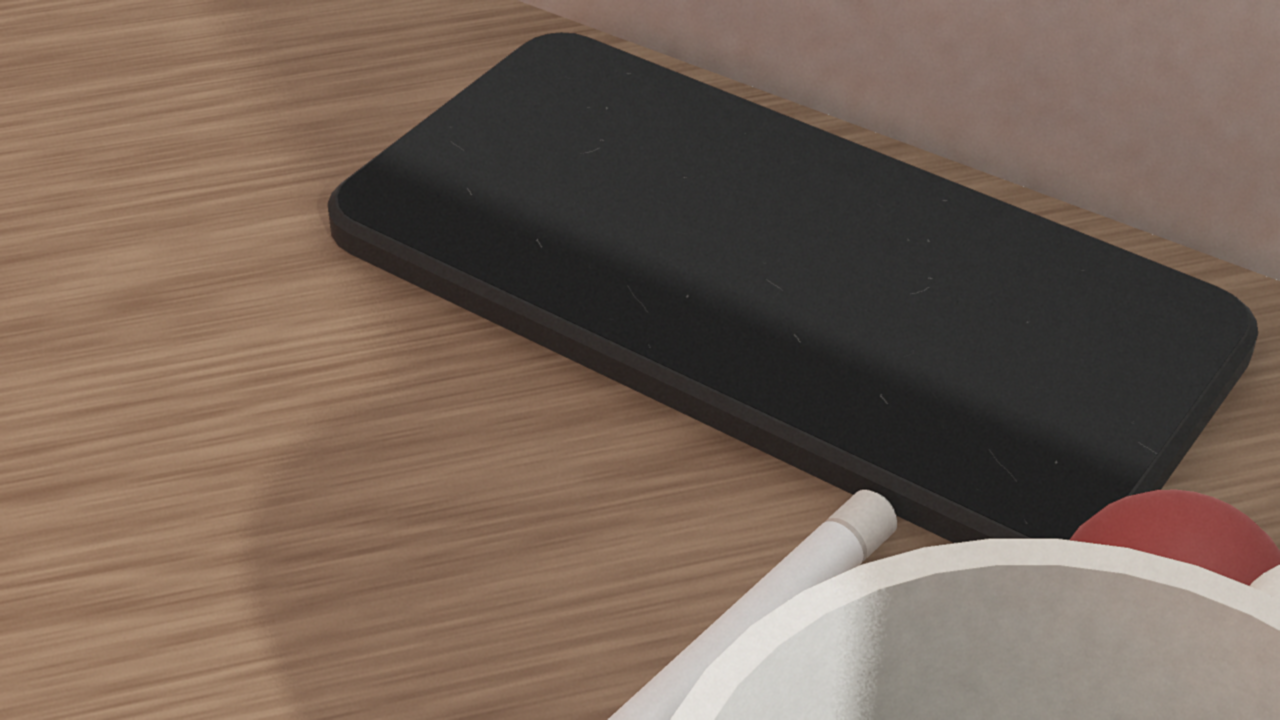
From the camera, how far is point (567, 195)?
0.378 metres

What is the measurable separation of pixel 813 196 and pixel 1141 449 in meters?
0.081

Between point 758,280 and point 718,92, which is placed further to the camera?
point 718,92

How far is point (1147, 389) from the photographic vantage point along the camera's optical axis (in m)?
0.341

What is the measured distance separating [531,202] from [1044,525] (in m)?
0.114

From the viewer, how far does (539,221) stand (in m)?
0.373

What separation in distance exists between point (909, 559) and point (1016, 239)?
0.657 ft

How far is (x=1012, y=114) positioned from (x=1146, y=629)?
0.218 m

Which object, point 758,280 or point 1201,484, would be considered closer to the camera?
point 1201,484

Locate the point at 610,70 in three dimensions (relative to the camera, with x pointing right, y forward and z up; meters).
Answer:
(-0.006, 0.408, 0.057)

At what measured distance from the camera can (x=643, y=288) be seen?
359mm

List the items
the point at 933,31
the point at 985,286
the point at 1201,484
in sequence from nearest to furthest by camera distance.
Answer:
1. the point at 1201,484
2. the point at 985,286
3. the point at 933,31

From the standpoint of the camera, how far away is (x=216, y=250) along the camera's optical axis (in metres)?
0.380

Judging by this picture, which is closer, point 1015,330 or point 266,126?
point 1015,330

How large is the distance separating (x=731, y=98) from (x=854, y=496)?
0.106 m

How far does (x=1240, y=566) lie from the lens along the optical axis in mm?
280

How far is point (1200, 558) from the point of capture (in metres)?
0.279

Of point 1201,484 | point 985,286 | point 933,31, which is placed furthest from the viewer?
point 933,31

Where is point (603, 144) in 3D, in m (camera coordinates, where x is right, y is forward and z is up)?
(-0.007, 0.390, 0.040)

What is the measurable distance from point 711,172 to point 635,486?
0.243 ft

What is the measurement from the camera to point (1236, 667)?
0.178 m

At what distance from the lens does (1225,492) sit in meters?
0.335

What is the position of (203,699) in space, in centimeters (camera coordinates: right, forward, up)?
(-6.4, 30.4, -5.0)
